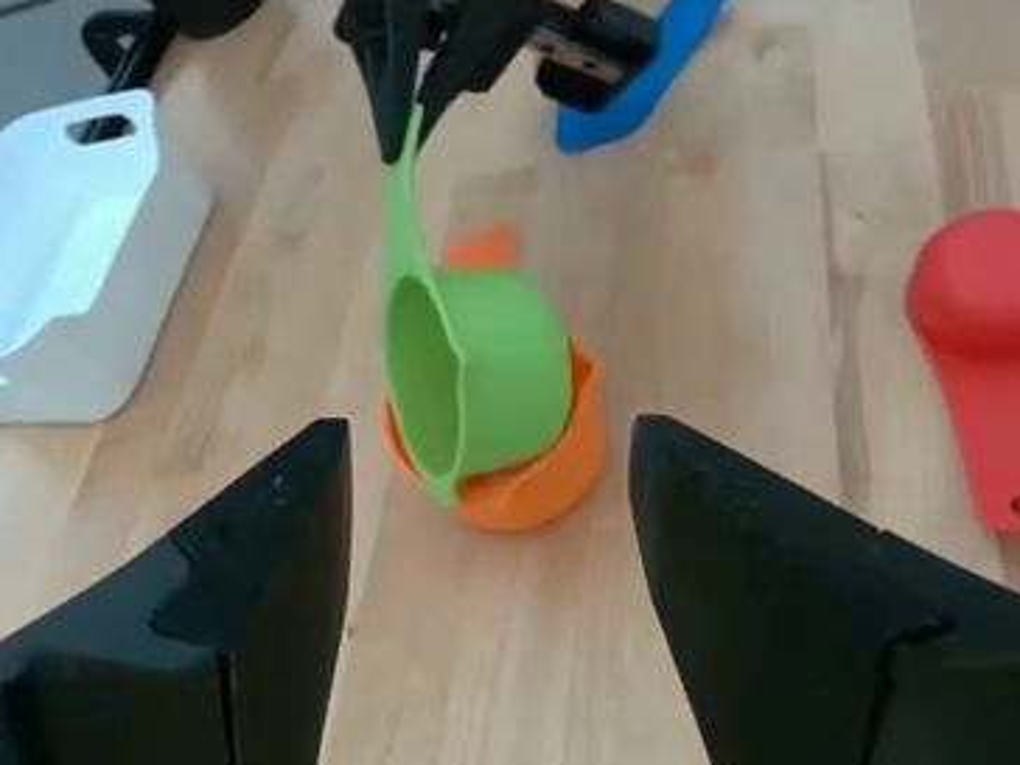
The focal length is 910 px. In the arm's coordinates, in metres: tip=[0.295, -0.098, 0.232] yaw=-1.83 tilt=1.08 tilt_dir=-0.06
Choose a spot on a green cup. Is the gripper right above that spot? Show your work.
Green cup: at (472, 371)
Spot straight below the gripper: below the picture
Offset right in the picture ≈ -0.044 m
Offset up in the picture ≈ 0.128 m
Picture right, in the arm's axes = (cos(yaw), sin(yaw)) = (cos(-1.83), sin(-1.83)) = (-0.256, -0.967)
Picture up, in the arm's axes = (-sin(yaw), cos(yaw)) = (0.967, -0.256)
Move = offset right × picture right + offset up × picture up = -0.044 × (-0.256, -0.967) + 0.128 × (0.967, -0.256) = (0.135, 0.010) m
Goal = tip + move = (0.295, -0.098) + (0.135, 0.010) = (0.430, -0.088) m
Length of the move = √(0.135² + 0.010²) = 0.135 m
Lined up (within 0.02 m)? 0.135 ≥ 0.02, so no
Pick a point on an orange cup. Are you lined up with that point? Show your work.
Orange cup: at (508, 480)
Spot straight below the gripper: below the picture
Offset right in the picture ≈ -0.046 m
Offset up in the picture ≈ 0.113 m
Picture right, in the arm's axes = (cos(yaw), sin(yaw)) = (cos(-1.83), sin(-1.83)) = (-0.256, -0.967)
Picture up, in the arm's axes = (-sin(yaw), cos(yaw)) = (0.967, -0.256)
Move = offset right × picture right + offset up × picture up = -0.046 × (-0.256, -0.967) + 0.113 × (0.967, -0.256) = (0.121, 0.016) m
Goal = tip + move = (0.295, -0.098) + (0.121, 0.016) = (0.416, -0.082) m
Length of the move = √(0.121² + 0.016²) = 0.122 m
Lined up (within 0.02 m)? 0.122 ≥ 0.02, so no
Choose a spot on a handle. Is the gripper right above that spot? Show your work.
Handle: at (404, 191)
Spot straight below the gripper: below the picture
Offset right in the picture ≈ -0.058 m
Offset up in the picture ≈ 0.195 m
Picture right, in the arm's axes = (cos(yaw), sin(yaw)) = (cos(-1.83), sin(-1.83)) = (-0.256, -0.967)
Picture up, in the arm's axes = (-sin(yaw), cos(yaw)) = (0.967, -0.256)
Move = offset right × picture right + offset up × picture up = -0.058 × (-0.256, -0.967) + 0.195 × (0.967, -0.256) = (0.203, 0.006) m
Goal = tip + move = (0.295, -0.098) + (0.203, 0.006) = (0.498, -0.092) m
Length of the move = √(0.203² + 0.006²) = 0.203 m
Lined up (within 0.02 m)? 0.203 ≥ 0.02, so no
